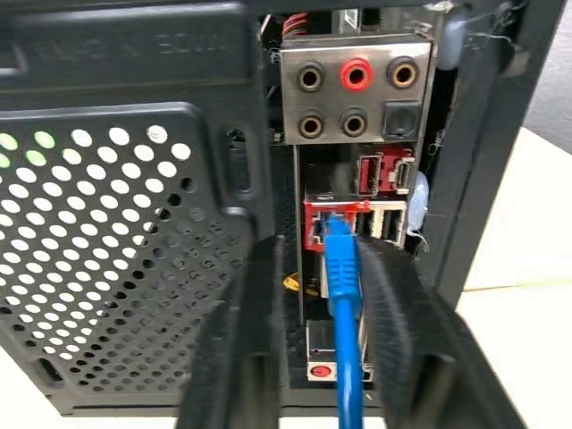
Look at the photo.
what depth is the red-framed port located at [309, 228] at
Use millimeters.

120 mm

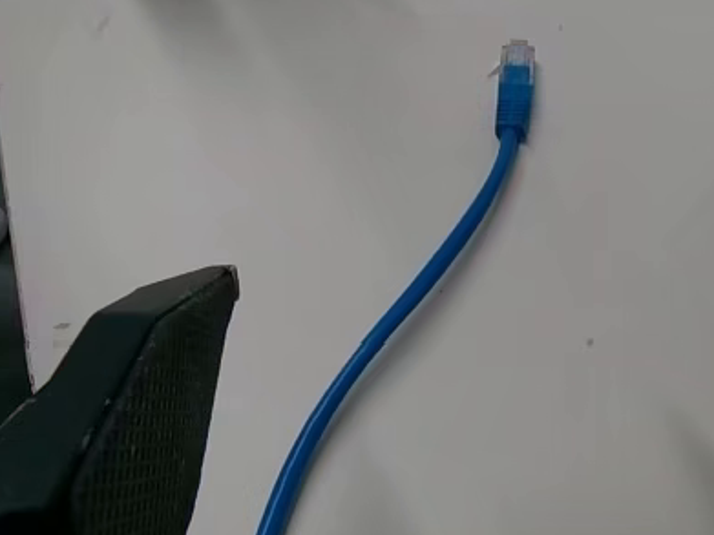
what depth is the spot at [347, 514] at
Use millimeters.

169 mm

